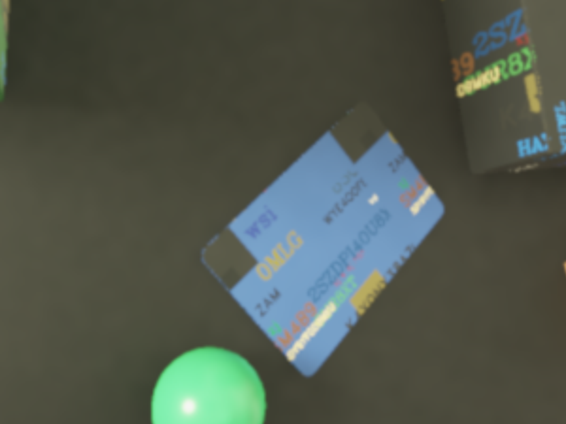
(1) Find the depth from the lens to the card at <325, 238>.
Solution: 0.161 m
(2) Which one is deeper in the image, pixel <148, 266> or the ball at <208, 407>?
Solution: Pixel <148, 266>
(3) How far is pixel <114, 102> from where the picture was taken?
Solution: 0.136 m
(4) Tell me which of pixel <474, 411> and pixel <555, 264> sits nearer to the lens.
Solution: Pixel <474, 411>
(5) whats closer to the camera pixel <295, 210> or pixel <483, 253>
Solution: Pixel <295, 210>
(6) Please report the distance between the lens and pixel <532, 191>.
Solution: 0.214 m
